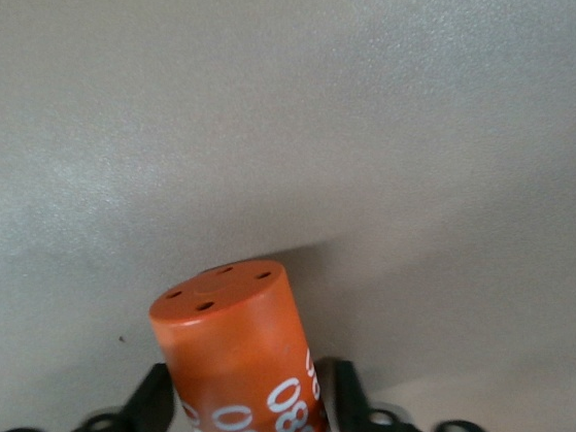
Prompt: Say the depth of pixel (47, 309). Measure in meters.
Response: approximately 0.154 m

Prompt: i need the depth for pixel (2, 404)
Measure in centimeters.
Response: approximately 16.4 cm

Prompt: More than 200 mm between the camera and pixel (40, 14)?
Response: nope

